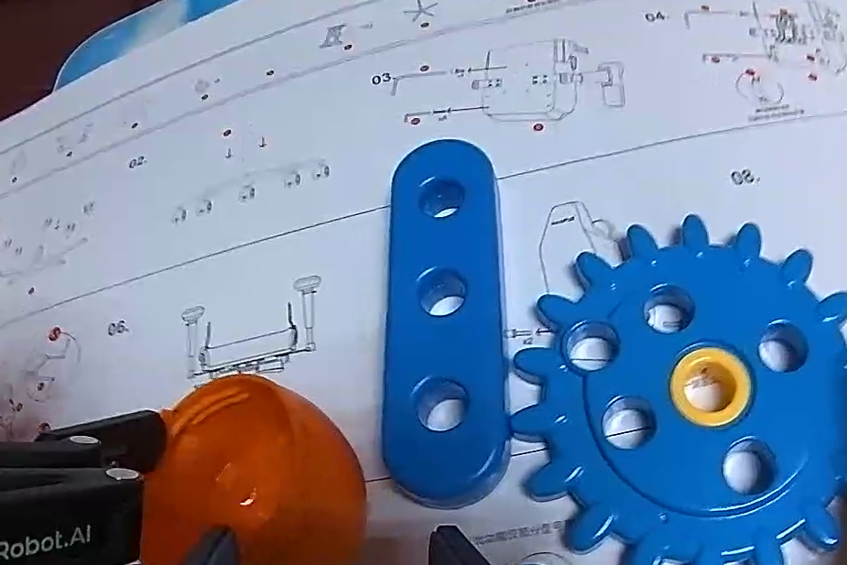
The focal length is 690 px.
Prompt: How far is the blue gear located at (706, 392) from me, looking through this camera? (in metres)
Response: That's 0.189 metres.

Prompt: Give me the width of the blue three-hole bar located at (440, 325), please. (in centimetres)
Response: Around 3.9 centimetres across.

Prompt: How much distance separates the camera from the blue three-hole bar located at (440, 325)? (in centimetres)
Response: About 21.8 centimetres from the camera.

